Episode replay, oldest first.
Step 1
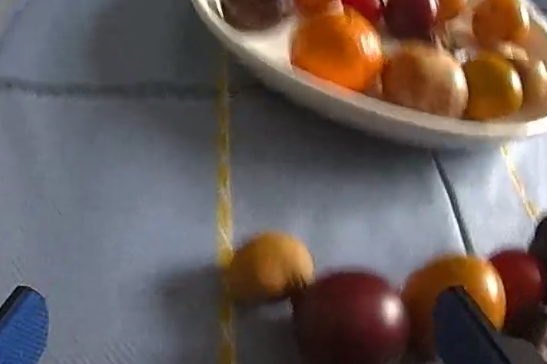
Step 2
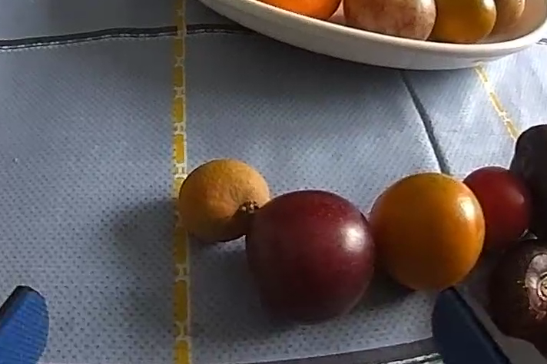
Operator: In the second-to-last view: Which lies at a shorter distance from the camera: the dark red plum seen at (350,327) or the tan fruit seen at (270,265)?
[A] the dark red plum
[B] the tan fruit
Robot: A
